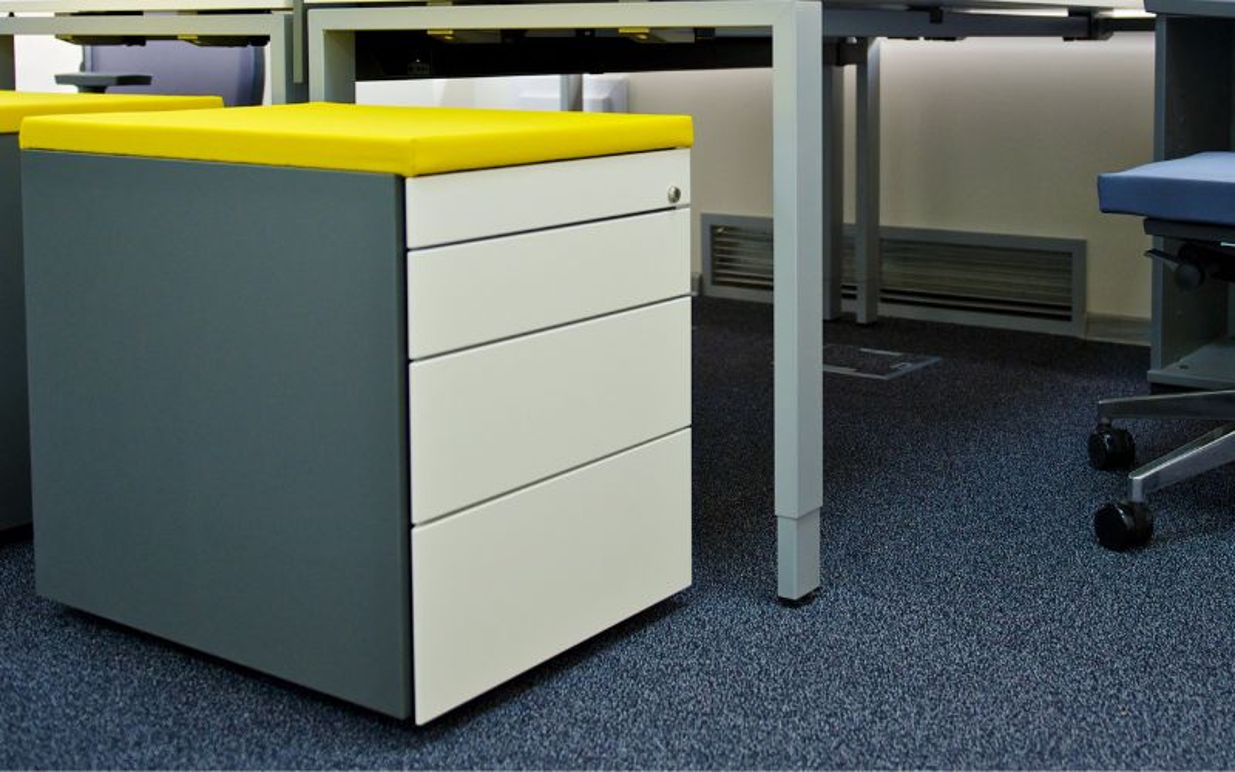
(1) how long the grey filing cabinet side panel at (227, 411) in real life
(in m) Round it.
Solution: Around 0.53 meters.
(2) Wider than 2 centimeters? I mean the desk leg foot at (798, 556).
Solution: Yes.
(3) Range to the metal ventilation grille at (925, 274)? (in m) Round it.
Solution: Around 4.52 meters.
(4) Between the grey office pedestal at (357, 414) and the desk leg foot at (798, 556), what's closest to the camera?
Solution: The grey office pedestal.
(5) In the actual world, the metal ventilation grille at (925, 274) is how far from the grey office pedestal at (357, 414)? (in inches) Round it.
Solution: Around 98 inches.
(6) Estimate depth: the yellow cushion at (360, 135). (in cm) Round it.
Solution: Around 217 centimeters.
